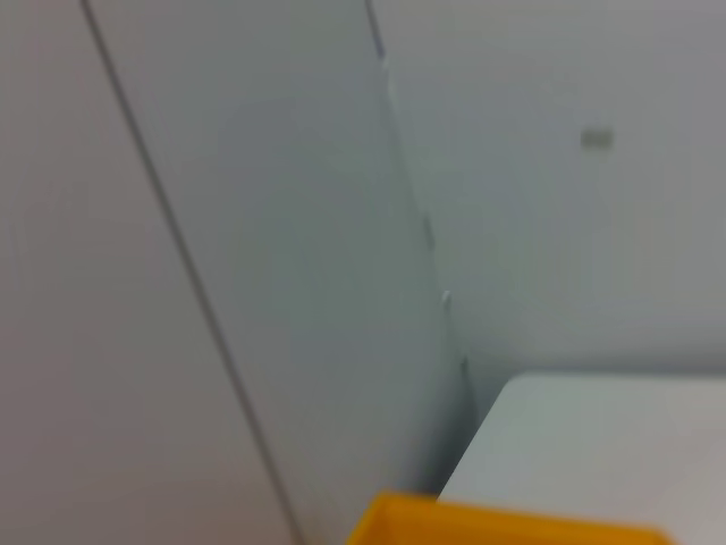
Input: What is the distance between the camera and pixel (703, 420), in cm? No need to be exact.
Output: 67 cm
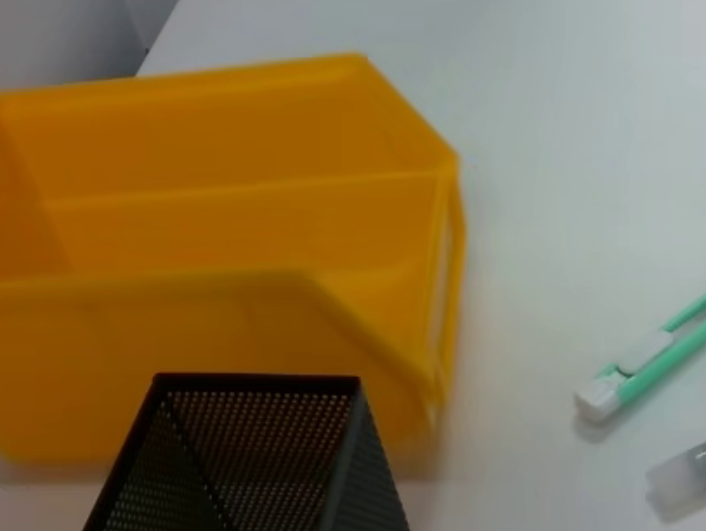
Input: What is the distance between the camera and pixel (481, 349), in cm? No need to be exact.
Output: 47 cm
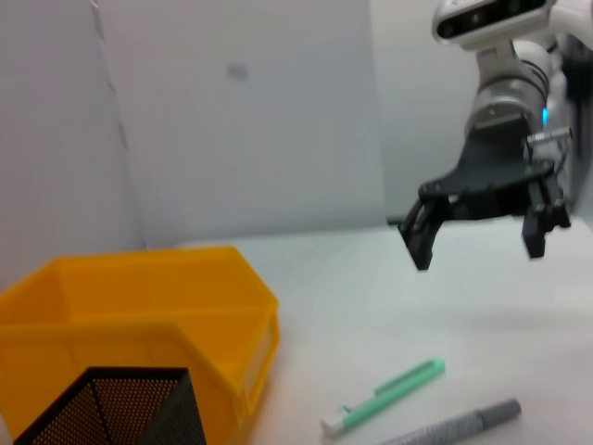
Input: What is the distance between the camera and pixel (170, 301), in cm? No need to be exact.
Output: 52 cm
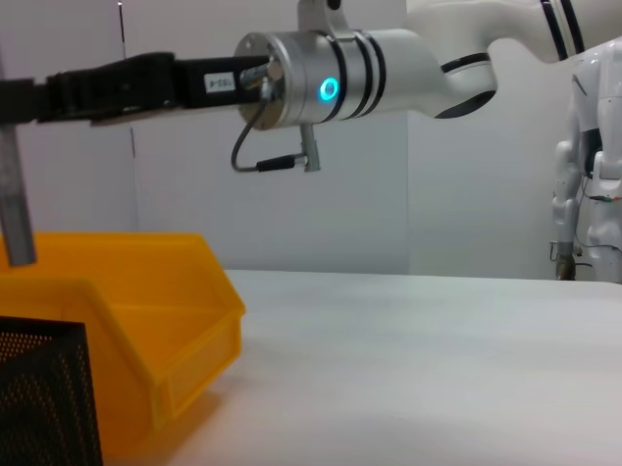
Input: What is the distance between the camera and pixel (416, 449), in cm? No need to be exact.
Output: 37 cm
